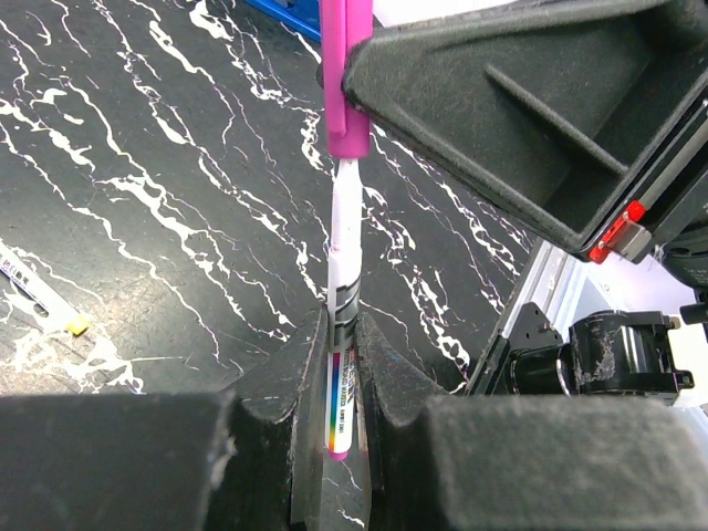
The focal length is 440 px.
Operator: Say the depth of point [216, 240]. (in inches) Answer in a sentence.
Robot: Point [216, 240] is at a depth of 12.6 inches.
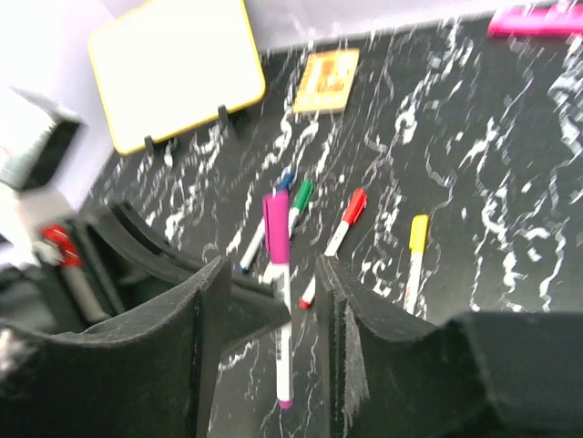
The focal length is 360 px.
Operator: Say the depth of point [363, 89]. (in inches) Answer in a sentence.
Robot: Point [363, 89] is at a depth of 18.9 inches.
